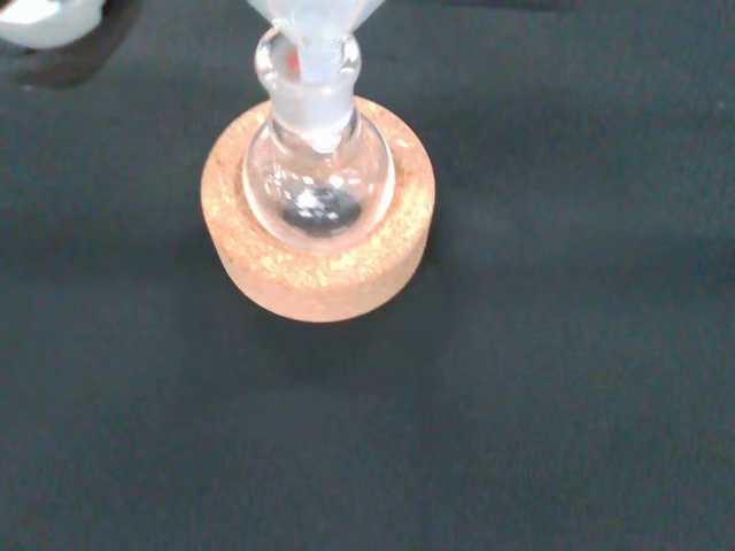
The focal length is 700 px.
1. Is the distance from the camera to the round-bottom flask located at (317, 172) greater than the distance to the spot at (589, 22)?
No.
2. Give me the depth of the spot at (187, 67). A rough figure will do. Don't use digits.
Eleven inches.
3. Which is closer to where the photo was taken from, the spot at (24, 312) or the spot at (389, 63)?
The spot at (24, 312).
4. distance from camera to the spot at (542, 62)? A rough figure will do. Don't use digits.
Twelve inches.
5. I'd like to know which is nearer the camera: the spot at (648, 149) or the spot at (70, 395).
The spot at (70, 395).
